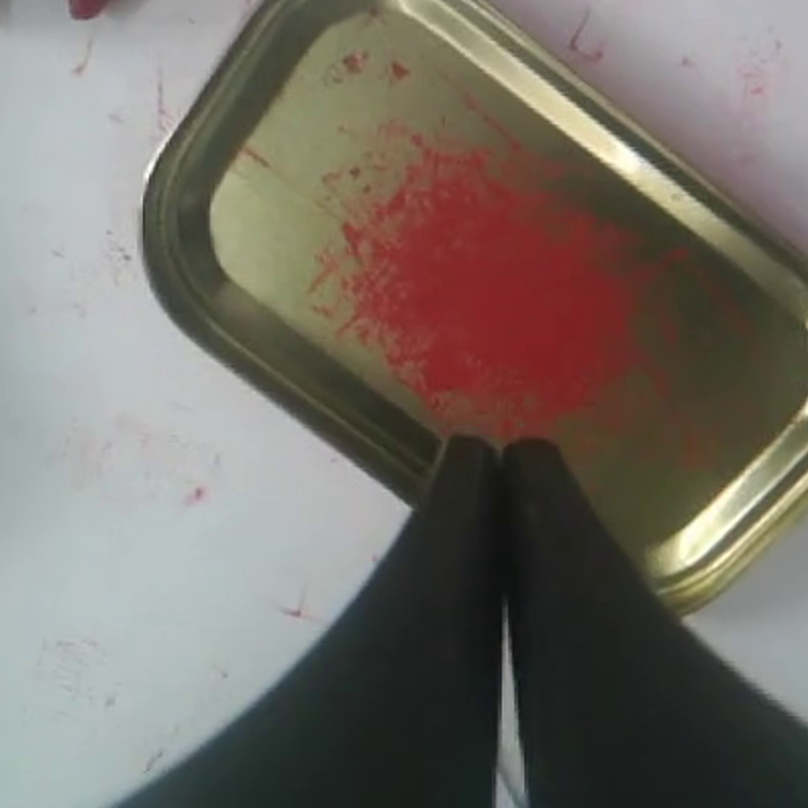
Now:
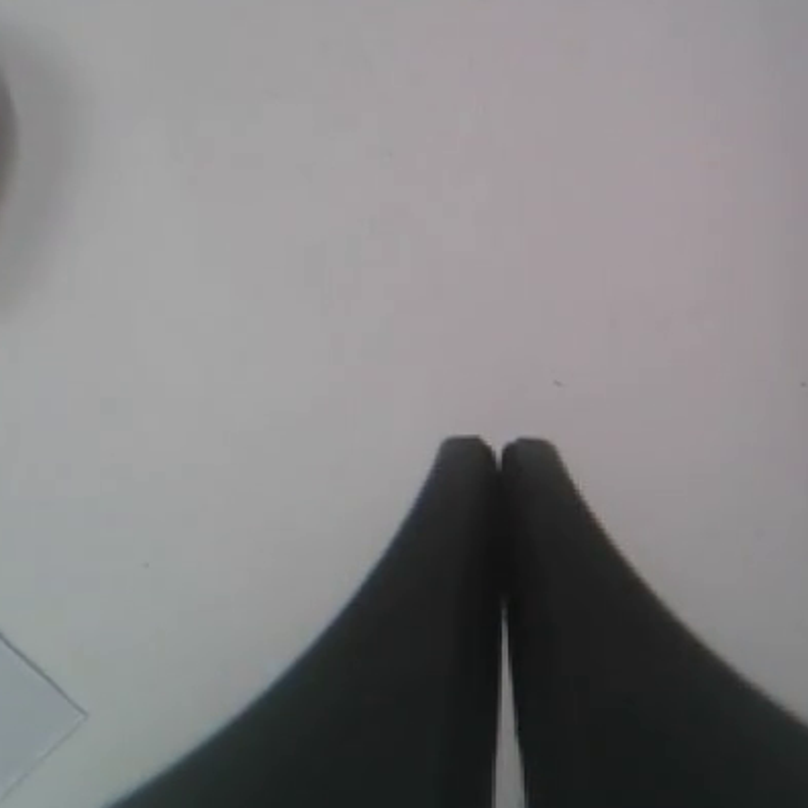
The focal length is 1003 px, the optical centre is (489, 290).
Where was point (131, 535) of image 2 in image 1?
out of view
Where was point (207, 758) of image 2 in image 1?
on the gripper
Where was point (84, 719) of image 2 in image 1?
out of view
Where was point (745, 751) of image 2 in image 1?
on the gripper
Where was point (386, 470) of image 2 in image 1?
out of view
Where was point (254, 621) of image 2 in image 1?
out of view
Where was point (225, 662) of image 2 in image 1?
out of view
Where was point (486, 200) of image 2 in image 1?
out of view
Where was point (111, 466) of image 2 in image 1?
out of view
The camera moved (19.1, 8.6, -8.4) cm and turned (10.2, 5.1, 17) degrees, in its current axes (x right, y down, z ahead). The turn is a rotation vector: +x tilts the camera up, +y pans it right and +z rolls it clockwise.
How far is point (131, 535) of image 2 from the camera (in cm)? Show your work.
In image 1: out of view, so can't triangulate
Depth ≈ 28.6 cm
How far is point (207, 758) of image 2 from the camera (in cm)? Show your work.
In image 1: it moves with the camera, so can't triangulate
Depth ≈ 6.6 cm
